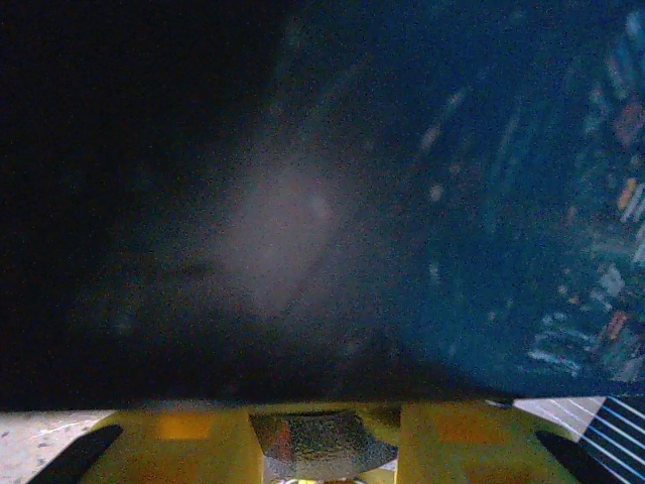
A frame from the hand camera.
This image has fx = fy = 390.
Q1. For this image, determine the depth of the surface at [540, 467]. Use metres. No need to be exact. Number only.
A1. 0.05

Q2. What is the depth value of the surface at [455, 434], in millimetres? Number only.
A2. 62

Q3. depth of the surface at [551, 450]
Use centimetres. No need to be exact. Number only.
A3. 6

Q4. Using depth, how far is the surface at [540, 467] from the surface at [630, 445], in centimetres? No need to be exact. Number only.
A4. 70

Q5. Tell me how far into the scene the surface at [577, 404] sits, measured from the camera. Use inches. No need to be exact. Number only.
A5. 19

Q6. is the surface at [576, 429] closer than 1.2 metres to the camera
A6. Yes

